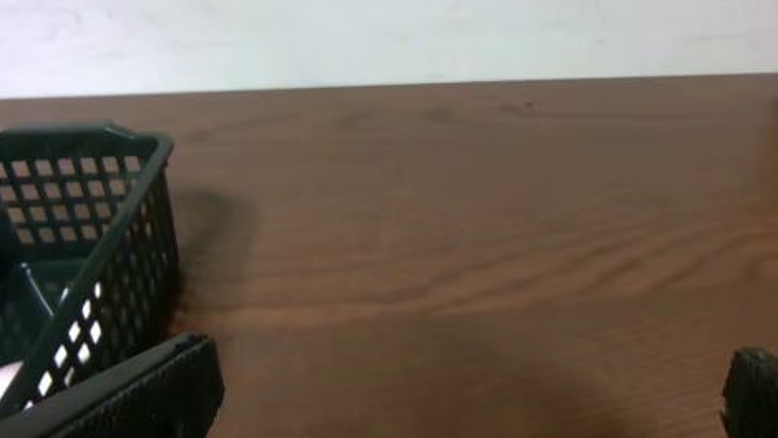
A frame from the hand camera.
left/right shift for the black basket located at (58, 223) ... Left by 9.9 inches
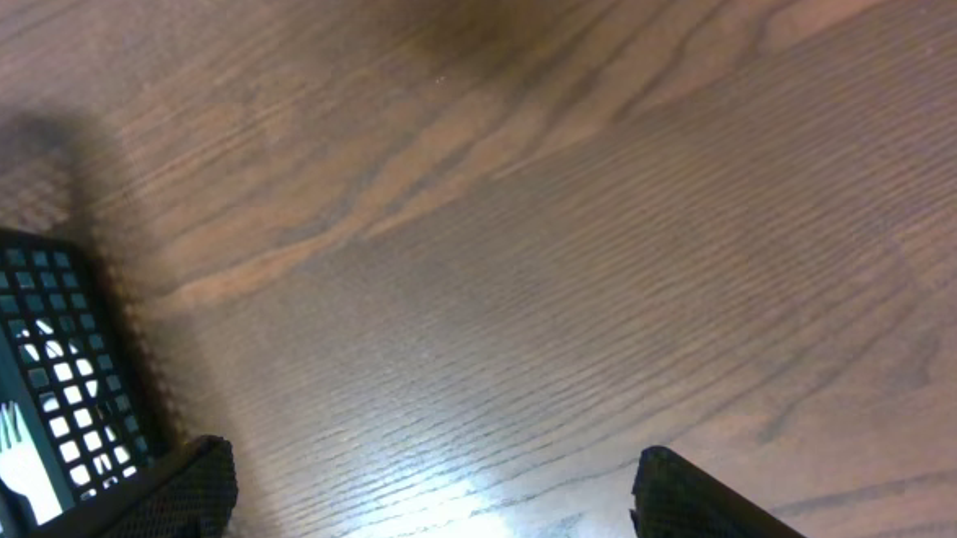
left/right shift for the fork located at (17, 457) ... Left by 9.4 inches
